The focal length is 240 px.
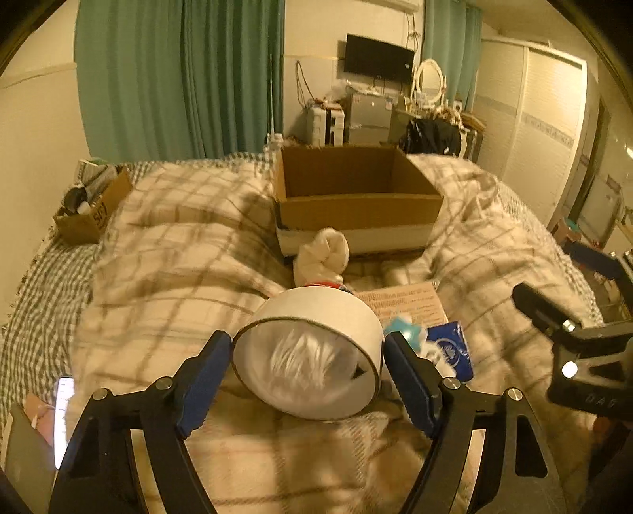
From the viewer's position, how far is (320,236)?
26.8 centimetres

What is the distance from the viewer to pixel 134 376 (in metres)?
0.13

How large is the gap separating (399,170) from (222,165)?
1.335 feet

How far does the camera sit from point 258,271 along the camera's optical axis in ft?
0.96

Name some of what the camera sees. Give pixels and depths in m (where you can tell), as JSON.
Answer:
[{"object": "open cardboard box", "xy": [356, 197], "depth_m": 0.258}, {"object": "white round tub", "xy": [316, 348], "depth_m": 0.096}, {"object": "rolled white sock", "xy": [325, 252], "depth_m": 0.276}, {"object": "lit phone", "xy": [63, 414]}, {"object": "small cardboard box", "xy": [89, 209]}]

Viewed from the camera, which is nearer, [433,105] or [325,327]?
[325,327]

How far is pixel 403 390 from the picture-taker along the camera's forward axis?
8.1cm

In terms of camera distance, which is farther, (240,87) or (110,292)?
(240,87)

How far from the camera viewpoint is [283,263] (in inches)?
13.23

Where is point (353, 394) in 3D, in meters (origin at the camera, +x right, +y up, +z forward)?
(0.022, -0.058, 0.103)

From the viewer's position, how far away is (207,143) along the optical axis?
2.03 metres

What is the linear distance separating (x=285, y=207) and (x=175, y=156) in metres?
1.89

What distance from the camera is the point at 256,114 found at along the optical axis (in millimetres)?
1958

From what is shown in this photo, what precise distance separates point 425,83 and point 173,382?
2899 millimetres

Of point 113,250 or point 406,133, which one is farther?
point 406,133

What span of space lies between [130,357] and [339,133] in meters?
2.08

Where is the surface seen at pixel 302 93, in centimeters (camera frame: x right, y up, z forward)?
(-4.8, 165.8, 184.9)

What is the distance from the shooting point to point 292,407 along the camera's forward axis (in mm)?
115
